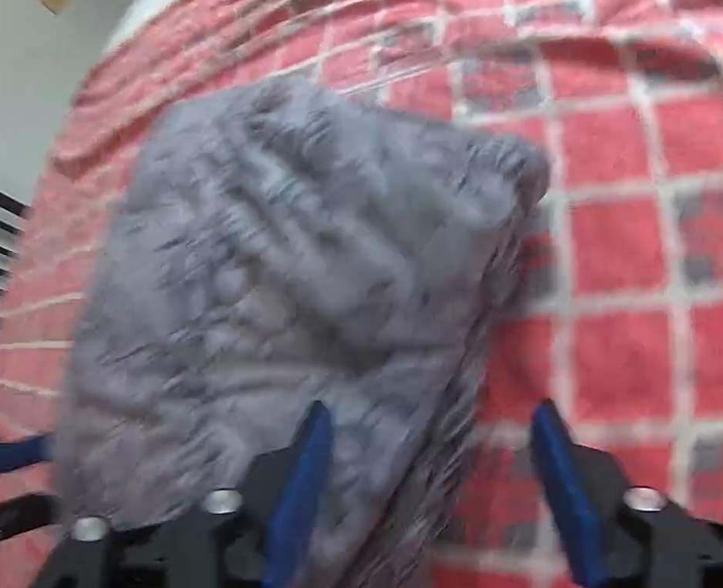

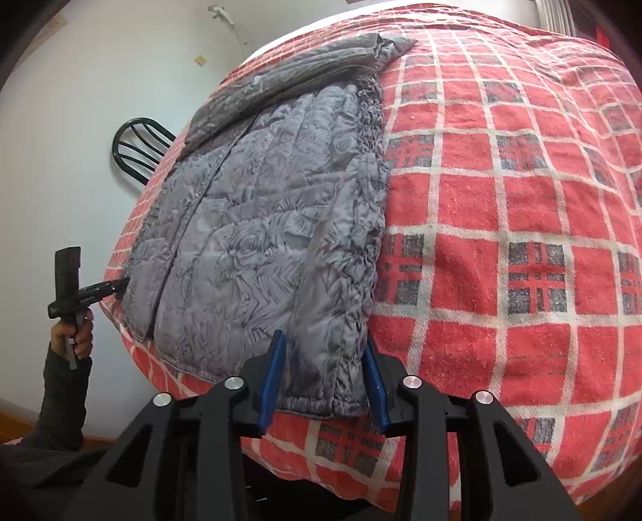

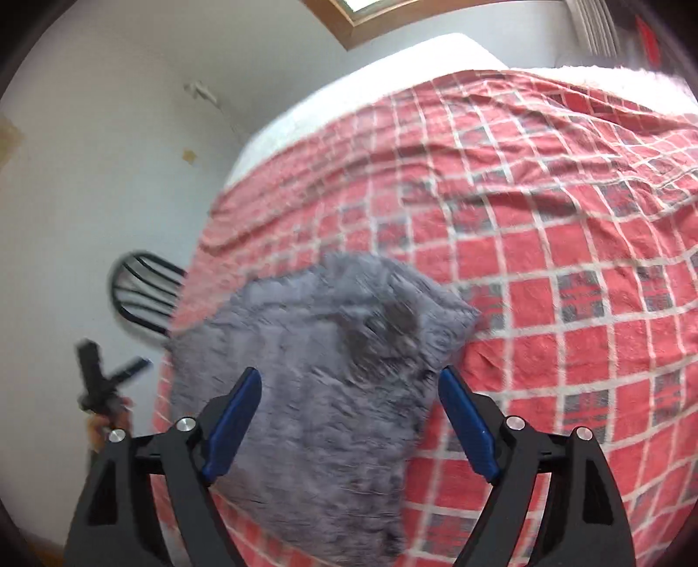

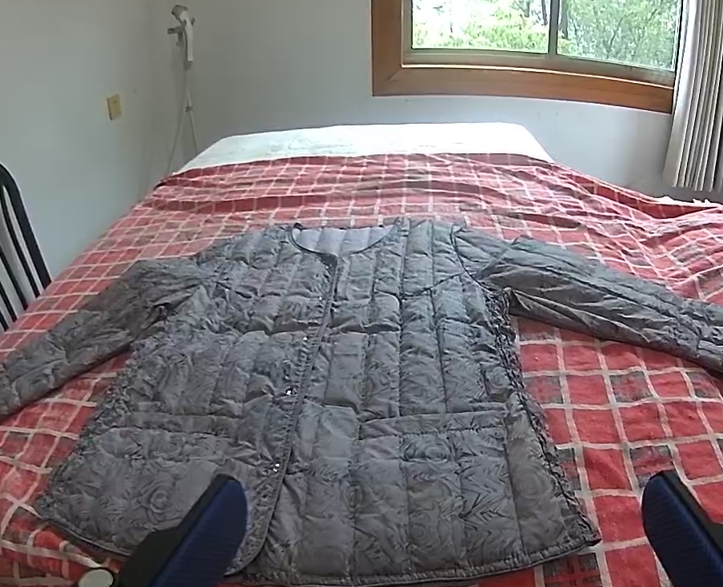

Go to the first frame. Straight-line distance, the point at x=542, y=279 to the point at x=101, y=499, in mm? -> Around 199 millimetres.
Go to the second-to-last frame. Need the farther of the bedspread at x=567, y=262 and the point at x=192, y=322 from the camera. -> The point at x=192, y=322.
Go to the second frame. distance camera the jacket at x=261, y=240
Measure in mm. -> Around 171 millimetres.
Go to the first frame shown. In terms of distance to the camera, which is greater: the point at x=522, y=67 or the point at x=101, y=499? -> The point at x=522, y=67.
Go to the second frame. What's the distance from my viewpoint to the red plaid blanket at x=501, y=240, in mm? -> Around 114 millimetres.
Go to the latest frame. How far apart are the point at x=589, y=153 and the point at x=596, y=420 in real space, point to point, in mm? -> Around 2113 millimetres.
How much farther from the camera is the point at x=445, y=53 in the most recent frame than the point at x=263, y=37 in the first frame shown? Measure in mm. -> 1721 millimetres.
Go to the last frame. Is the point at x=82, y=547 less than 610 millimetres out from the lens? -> Yes.
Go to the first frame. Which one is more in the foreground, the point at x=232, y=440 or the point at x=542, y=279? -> The point at x=232, y=440.
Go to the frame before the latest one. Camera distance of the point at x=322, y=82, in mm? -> Around 1263 millimetres.
